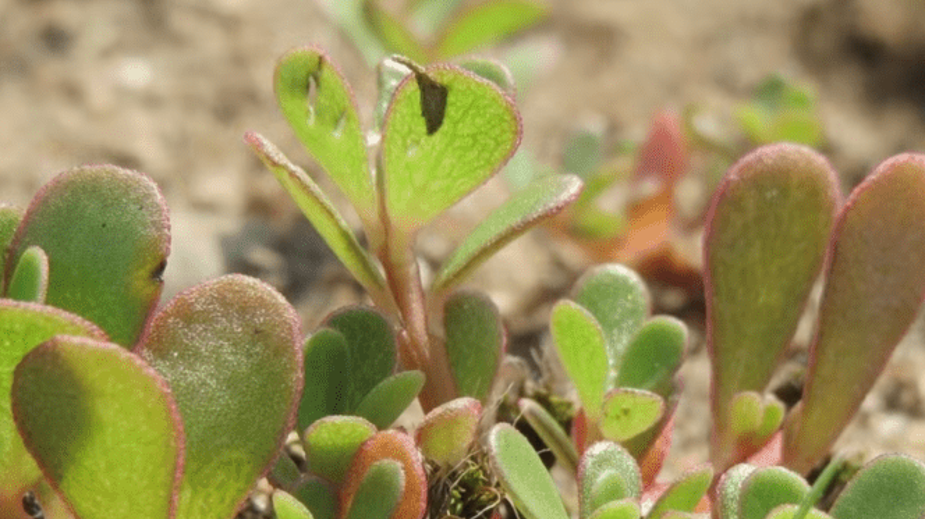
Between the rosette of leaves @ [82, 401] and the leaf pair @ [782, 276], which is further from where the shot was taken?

I'd go with the leaf pair.

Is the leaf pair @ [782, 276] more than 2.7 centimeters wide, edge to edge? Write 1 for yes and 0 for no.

0

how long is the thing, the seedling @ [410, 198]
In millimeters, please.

It measures roughly 24 millimeters.

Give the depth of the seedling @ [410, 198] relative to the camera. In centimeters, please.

Maybe 12.2 centimeters.

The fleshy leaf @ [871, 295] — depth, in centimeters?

12.7 centimeters, roughly.

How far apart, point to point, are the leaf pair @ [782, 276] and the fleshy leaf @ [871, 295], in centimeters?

Around 0.6 centimeters.

